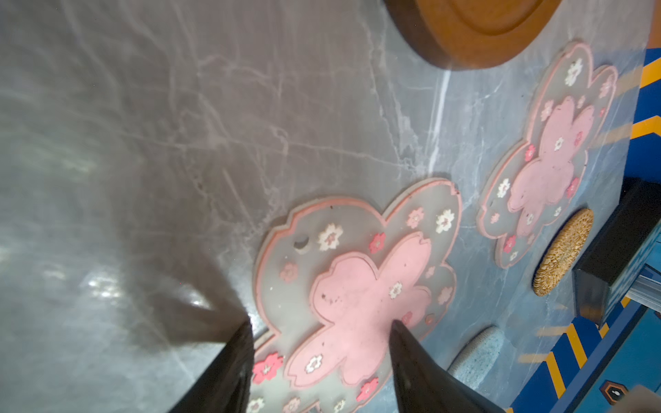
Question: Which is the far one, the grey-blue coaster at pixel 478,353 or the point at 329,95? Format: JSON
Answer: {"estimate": "grey-blue coaster at pixel 478,353"}

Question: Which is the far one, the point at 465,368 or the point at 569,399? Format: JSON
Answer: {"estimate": "point at 569,399"}

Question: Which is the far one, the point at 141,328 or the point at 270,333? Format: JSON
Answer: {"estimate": "point at 270,333"}

